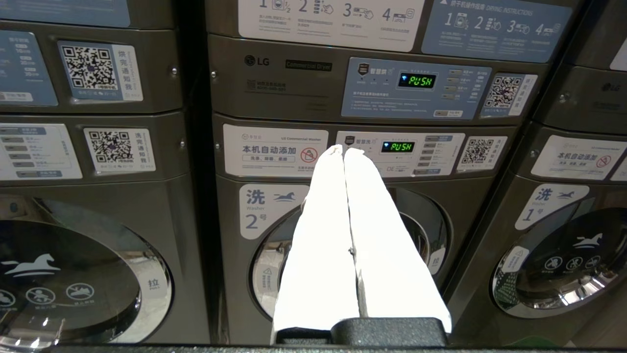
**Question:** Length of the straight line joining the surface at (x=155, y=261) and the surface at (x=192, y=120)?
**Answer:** Around 35.1 centimeters

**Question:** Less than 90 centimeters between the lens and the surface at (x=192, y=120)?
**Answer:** Yep

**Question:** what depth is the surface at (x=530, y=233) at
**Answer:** Around 86.4 centimeters

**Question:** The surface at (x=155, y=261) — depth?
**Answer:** Around 73.4 centimeters

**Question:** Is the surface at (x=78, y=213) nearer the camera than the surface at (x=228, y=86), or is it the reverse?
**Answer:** The surface at (x=228, y=86)

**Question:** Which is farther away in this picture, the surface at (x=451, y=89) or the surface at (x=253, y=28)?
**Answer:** The surface at (x=451, y=89)

